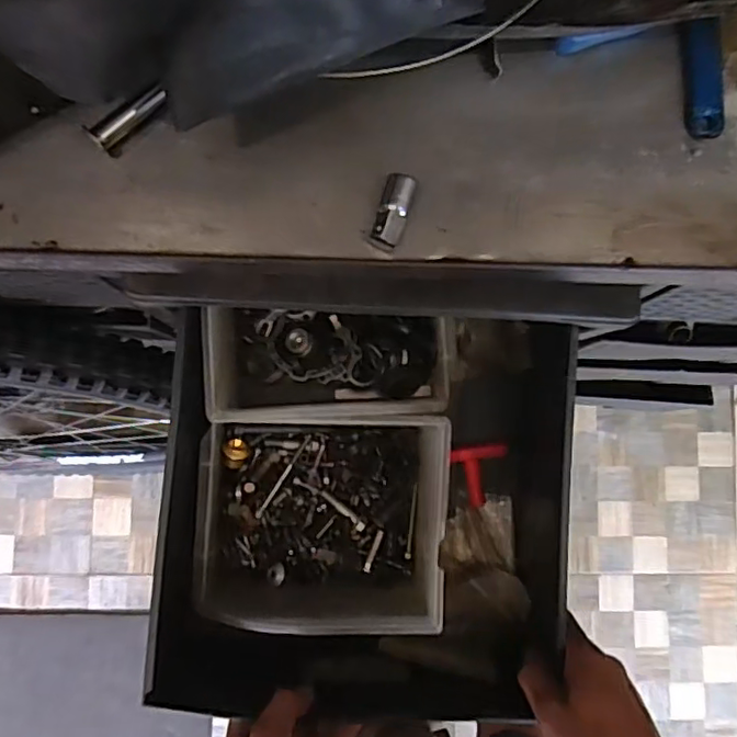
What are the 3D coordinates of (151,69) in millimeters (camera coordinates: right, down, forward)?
(-89, -123, 264)

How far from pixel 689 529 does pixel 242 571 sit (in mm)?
947

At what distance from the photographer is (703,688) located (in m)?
1.162

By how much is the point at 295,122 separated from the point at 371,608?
15.94 inches

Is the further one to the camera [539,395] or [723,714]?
[723,714]

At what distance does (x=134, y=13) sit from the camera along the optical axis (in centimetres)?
23.8

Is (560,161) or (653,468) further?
(653,468)

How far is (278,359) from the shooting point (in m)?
0.559

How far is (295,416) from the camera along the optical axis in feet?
1.583

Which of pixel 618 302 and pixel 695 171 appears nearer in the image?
pixel 695 171

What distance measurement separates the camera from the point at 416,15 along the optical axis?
28.1 centimetres

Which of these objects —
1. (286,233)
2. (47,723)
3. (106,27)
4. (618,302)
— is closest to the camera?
(106,27)

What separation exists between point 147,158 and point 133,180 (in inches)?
0.56

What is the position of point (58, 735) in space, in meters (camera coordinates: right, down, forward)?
(-0.538, 0.637, 1.110)

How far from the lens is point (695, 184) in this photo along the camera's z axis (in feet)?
1.167

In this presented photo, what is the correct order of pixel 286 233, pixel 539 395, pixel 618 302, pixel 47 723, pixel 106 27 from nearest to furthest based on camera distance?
pixel 106 27
pixel 286 233
pixel 618 302
pixel 539 395
pixel 47 723

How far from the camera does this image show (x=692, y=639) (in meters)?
1.166

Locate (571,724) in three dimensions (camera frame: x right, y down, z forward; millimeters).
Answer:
(137, 240, 432)

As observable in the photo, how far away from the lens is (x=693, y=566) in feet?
3.862

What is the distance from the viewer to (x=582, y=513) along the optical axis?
116.9cm

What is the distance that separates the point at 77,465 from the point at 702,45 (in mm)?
1066

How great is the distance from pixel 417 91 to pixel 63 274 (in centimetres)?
29.9

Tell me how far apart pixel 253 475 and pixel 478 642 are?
0.780 ft
